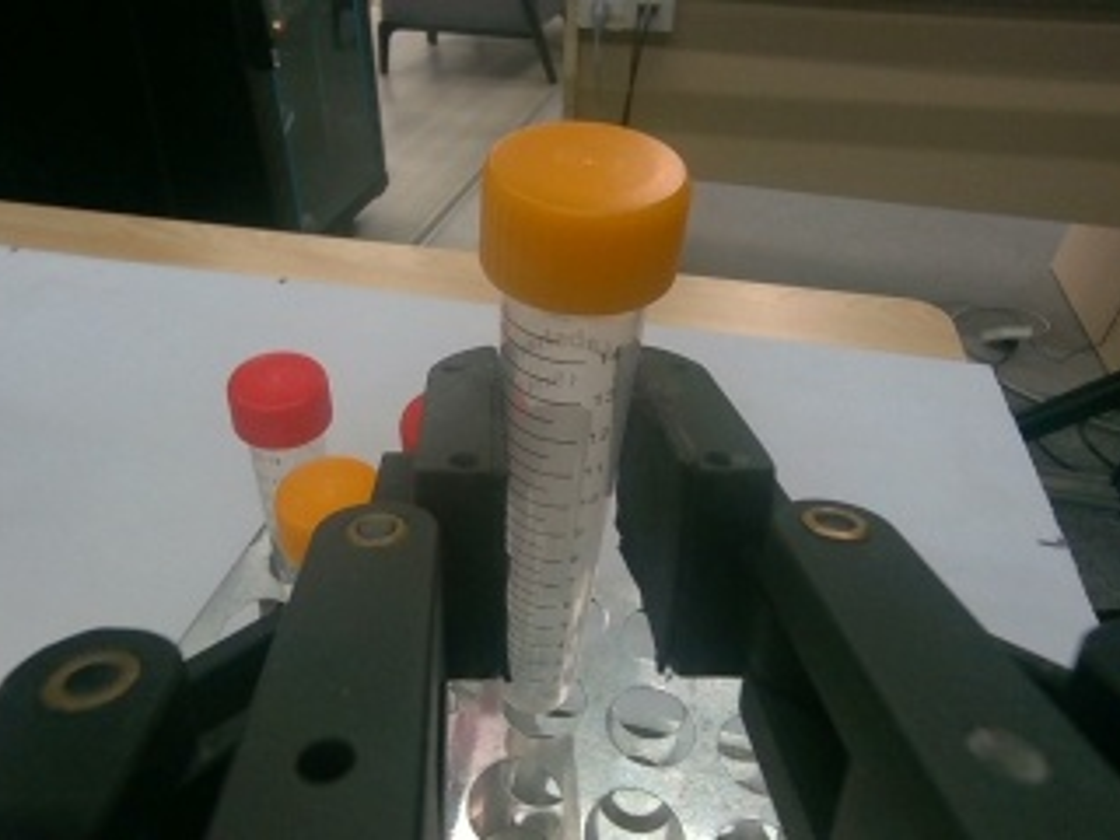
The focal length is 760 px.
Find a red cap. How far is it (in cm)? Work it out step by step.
Position in the image: (278, 383)
Opposite edges: (229, 400), (330, 400)
Size in the image = 330 - 229 = 101 px
Actual size ≈ 2.0 cm
Depth = focal length · actual size / size in the image = 760 · 2.0 / 101 = 15.0 cm
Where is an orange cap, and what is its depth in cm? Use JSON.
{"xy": [586, 194], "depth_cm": 6.4}
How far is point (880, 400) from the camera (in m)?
0.370
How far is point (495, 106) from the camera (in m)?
3.091
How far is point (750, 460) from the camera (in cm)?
7.8
